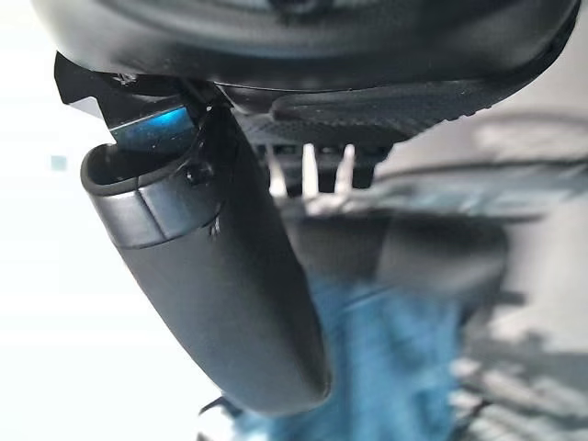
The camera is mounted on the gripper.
Input: What's the 3D distance the spot at pixel (x=336, y=75) to the spot at pixel (x=150, y=163)?
A) 43 millimeters B) 74 millimeters C) 25 millimeters
Output: A
Input: What's the 3D distance the spot at pixel (x=196, y=244) to the spot at pixel (x=277, y=114)?
A) 36 millimeters B) 86 millimeters C) 56 millimeters
Output: A
Input: What's the 3D distance the spot at pixel (x=249, y=346) to the spot at pixel (x=333, y=115)?
A) 124 millimeters B) 68 millimeters C) 38 millimeters D) 21 millimeters
Output: B
